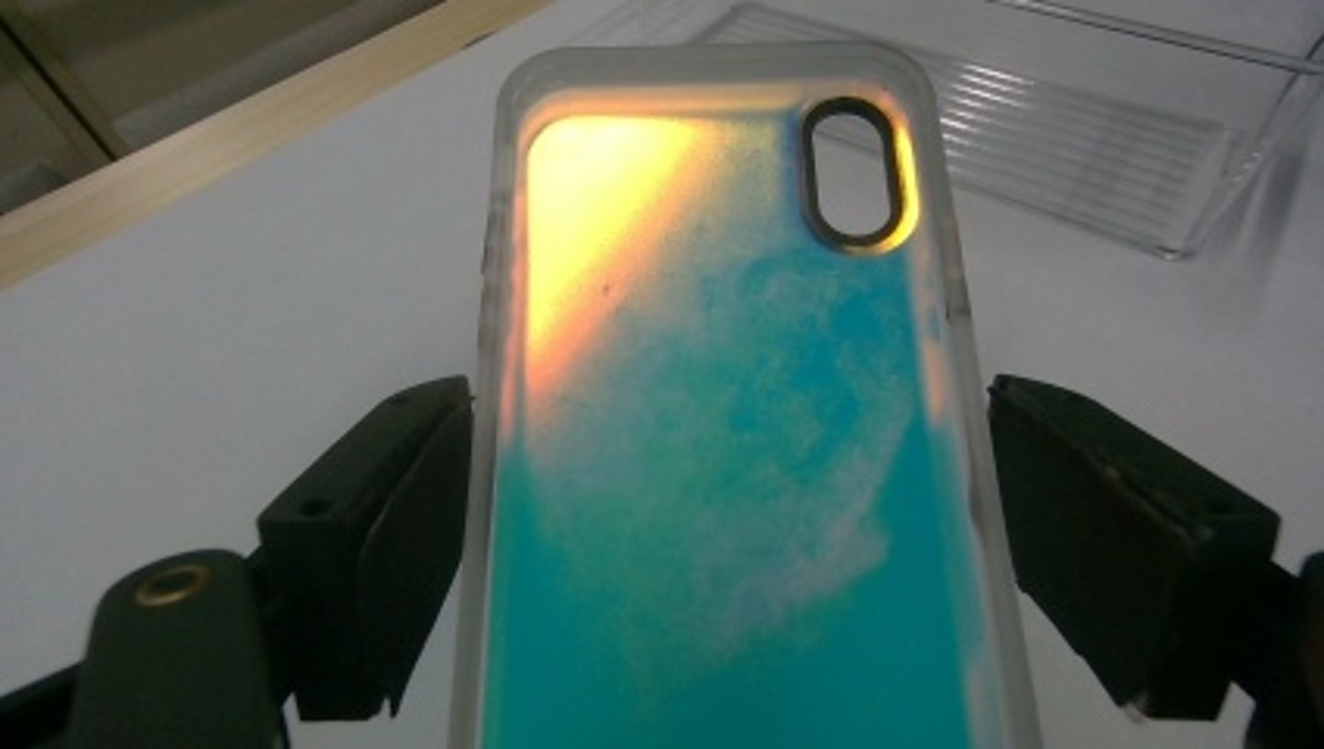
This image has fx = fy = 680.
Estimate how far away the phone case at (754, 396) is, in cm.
8.9
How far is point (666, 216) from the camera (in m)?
0.097
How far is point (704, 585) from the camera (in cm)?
8.3
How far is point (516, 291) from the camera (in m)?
0.093
